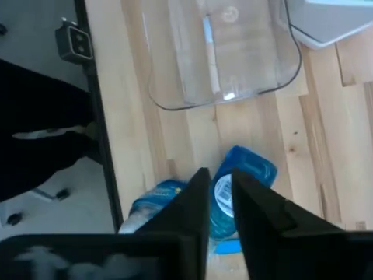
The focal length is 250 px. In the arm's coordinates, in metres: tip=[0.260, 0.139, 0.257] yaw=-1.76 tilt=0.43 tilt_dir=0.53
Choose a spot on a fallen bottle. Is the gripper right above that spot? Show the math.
Fallen bottle: at (222, 194)
Where the gripper would land: (261, 143)
Offset right in the image: about -0.048 m
Offset up in the image: about -0.066 m
Image right, in the arm's axes = (cos(yaw), sin(yaw)) = (cos(-1.76), sin(-1.76)) = (-0.188, -0.982)
Image up, in the arm's axes = (-sin(yaw), cos(yaw)) = (0.982, -0.188)
Move = offset right * image right + offset up * image up = -0.048 * (-0.188, -0.982) + (-0.066) * (0.982, -0.188) = (-0.056, 0.060) m
Goal = tip + move = (0.260, 0.139) + (-0.056, 0.060) = (0.204, 0.199) m
Length of the move = sqrt((-0.056)^2 + 0.060^2) = 0.082 m
Lined up (within 0.02 m)? 0.082 >= 0.02, so no
